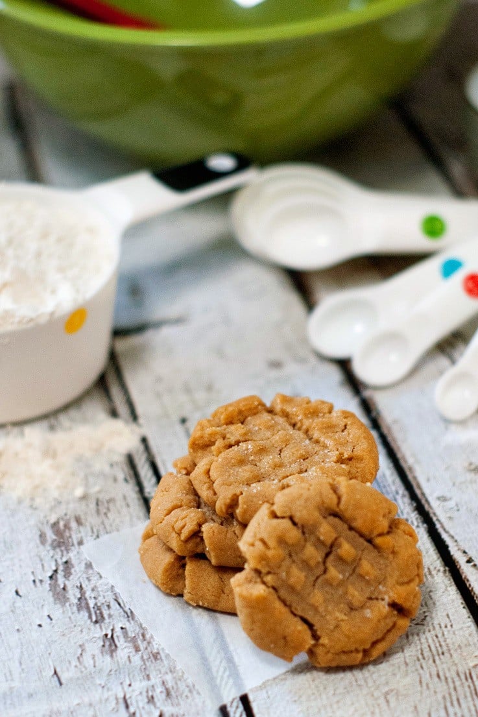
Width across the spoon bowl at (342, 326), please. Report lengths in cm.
Just about 2.8 centimeters.
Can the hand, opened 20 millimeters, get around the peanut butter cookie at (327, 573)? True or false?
False
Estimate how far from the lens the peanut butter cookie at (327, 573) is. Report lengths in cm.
Roughly 32.5 centimeters.
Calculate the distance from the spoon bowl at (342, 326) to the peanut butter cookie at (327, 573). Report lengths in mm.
roughly 140 millimeters
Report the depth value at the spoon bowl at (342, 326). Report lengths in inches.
I'd estimate 17.5 inches.
